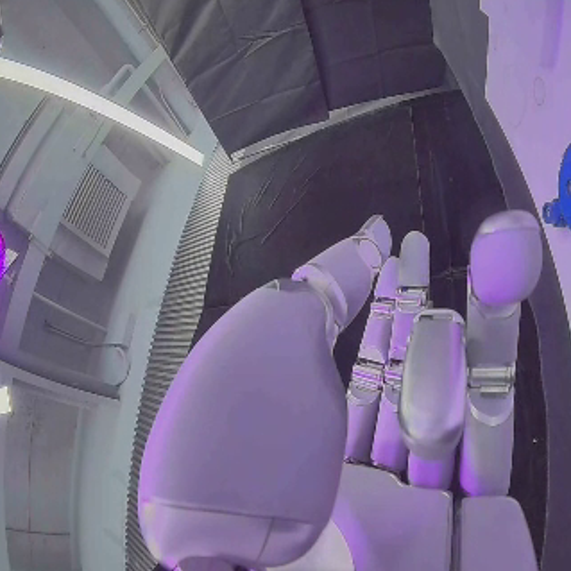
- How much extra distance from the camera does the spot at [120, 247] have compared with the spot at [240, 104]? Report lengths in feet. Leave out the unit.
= 2.2
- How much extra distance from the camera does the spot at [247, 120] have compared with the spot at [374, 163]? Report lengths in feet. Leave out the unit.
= 1.1
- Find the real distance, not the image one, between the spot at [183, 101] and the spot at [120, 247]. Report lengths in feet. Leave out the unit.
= 4.8
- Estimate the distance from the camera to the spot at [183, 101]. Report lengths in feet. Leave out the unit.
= 7.7
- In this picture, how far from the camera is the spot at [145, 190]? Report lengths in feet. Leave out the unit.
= 7.0
